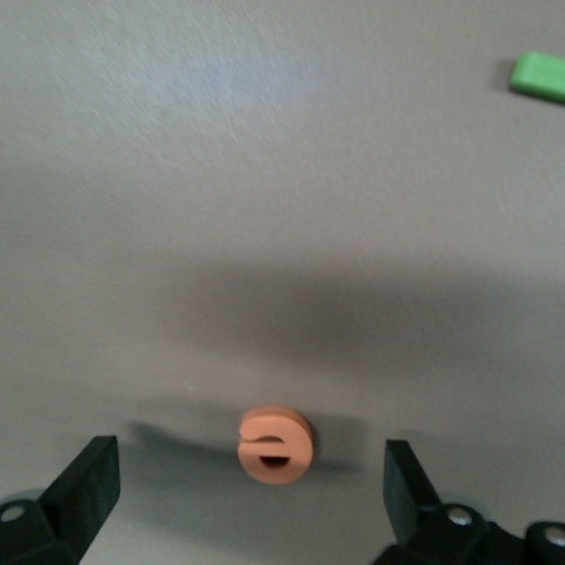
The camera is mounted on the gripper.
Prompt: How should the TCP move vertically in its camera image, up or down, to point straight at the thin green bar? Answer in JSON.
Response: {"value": "up"}

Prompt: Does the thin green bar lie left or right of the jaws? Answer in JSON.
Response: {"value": "right"}

